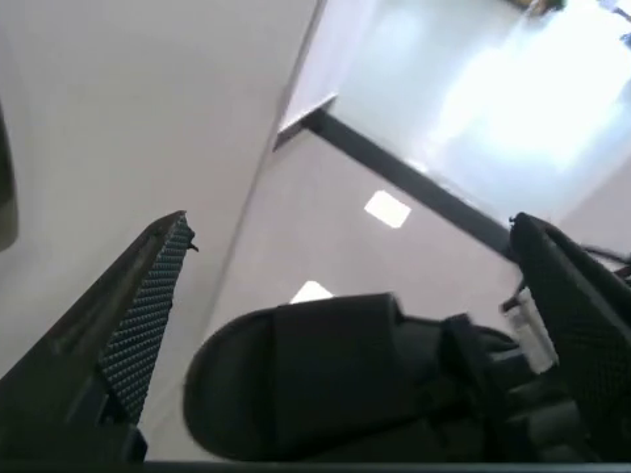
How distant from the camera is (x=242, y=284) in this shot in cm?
102.1

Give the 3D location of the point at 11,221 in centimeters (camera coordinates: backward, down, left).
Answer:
(-15.5, -0.5, 11.0)

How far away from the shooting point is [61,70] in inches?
6.10

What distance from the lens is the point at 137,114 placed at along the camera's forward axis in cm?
20.6

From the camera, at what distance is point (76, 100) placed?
168 mm

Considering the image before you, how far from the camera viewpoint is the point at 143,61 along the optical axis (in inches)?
7.62

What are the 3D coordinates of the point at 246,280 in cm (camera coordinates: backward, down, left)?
(-103.2, 10.5, 16.6)

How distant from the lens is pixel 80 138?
0.177 metres

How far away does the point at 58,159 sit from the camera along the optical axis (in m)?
0.171

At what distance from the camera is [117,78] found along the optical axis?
18.3 centimetres

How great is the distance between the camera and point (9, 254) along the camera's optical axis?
16.6 centimetres

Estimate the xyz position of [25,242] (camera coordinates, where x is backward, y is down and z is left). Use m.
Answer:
(-0.172, 0.002, 0.116)
